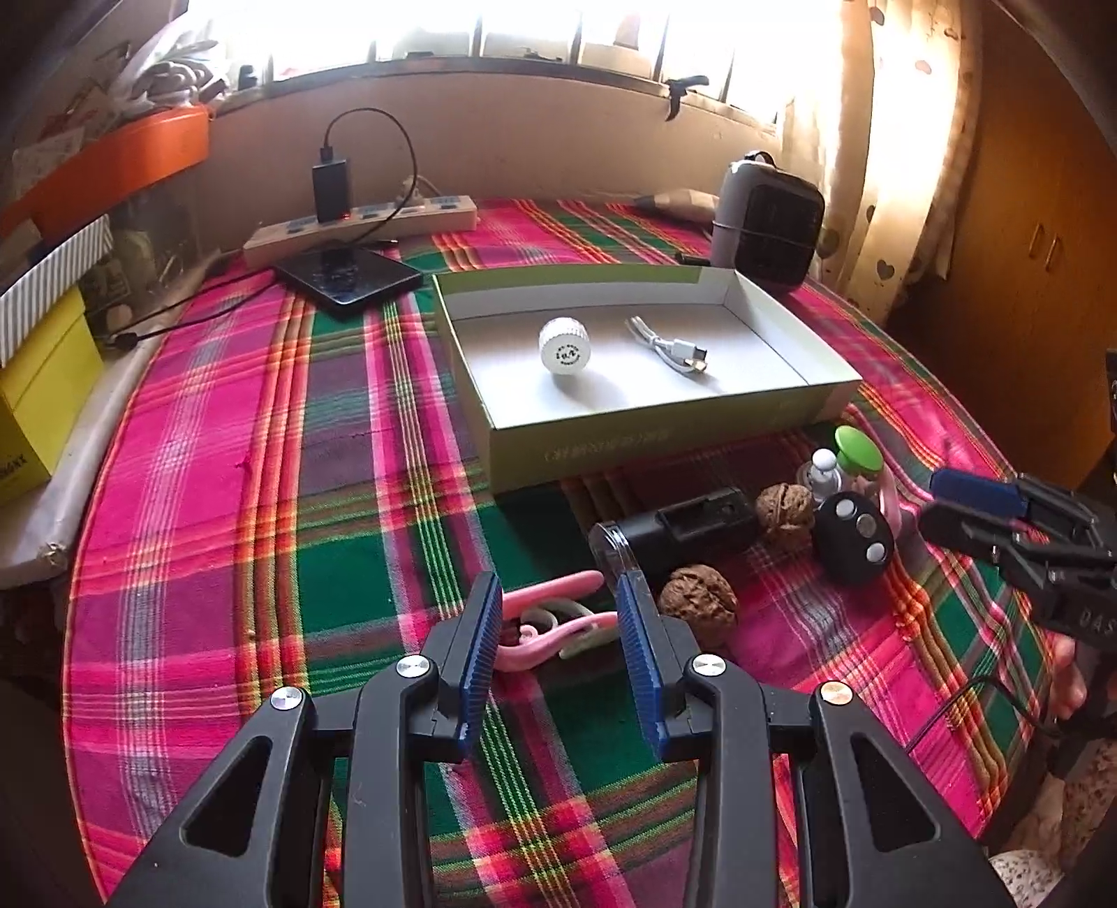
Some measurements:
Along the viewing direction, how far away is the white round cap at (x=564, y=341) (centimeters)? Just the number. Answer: 21.5
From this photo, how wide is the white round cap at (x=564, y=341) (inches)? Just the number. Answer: 1.1
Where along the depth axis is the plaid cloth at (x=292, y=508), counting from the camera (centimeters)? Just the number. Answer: 15.7
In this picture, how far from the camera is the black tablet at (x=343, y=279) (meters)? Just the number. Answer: 0.276
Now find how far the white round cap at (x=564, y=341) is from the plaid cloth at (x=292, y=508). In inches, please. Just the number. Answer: 6.0
